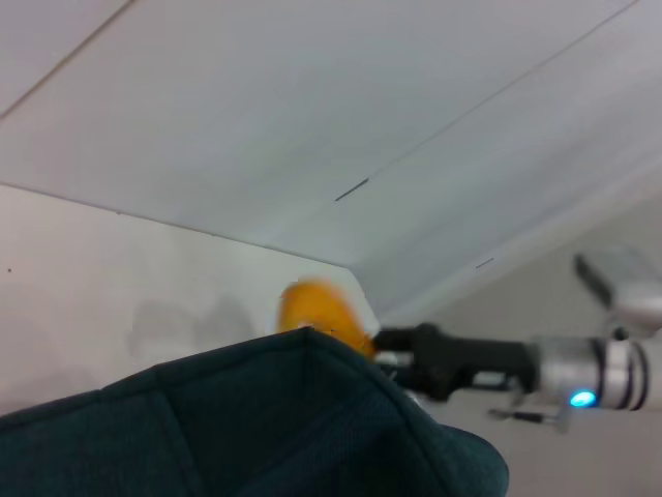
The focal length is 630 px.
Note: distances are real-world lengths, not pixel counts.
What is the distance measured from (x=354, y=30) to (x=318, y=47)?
0.087ft

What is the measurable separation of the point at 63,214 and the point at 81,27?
0.170m

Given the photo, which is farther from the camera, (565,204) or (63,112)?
(565,204)

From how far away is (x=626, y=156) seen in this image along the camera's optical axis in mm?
971

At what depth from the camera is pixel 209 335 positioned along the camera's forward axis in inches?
21.13

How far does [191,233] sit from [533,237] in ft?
2.680

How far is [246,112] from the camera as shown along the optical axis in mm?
461

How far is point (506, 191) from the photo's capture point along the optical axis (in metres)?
0.888

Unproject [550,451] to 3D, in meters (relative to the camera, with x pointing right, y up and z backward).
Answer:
(0.494, -0.439, -1.389)

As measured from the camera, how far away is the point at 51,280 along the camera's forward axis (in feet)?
1.368

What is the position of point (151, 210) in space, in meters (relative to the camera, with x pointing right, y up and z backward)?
(-0.148, 0.035, -0.541)

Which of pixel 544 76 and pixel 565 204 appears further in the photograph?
pixel 565 204

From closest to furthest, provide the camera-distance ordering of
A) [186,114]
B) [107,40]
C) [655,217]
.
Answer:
1. [107,40]
2. [186,114]
3. [655,217]

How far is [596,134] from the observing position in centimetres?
81.8

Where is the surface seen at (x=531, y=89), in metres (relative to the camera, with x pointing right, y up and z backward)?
(0.201, 0.157, -0.618)

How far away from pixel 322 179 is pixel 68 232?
9.78 inches

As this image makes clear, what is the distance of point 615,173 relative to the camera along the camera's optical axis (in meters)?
1.039

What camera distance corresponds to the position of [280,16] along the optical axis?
1.257 ft

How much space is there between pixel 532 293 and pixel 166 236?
3.448 feet

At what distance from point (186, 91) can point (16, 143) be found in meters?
0.110

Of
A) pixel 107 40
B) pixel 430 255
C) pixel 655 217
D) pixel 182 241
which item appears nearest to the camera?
pixel 107 40

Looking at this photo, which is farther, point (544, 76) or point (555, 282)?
point (555, 282)

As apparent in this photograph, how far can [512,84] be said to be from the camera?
0.592 metres
